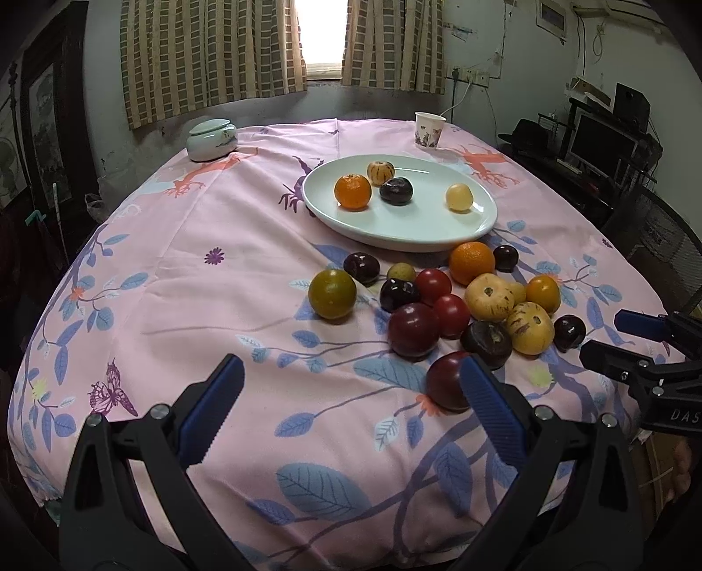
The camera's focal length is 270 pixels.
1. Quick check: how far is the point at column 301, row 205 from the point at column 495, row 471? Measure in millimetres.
342
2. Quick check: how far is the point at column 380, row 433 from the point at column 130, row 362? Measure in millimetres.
212
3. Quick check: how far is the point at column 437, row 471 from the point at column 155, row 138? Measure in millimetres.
1601
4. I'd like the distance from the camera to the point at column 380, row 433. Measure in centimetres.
14.2
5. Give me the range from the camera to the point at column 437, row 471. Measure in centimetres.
12.0
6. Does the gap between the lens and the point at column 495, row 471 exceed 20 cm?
no
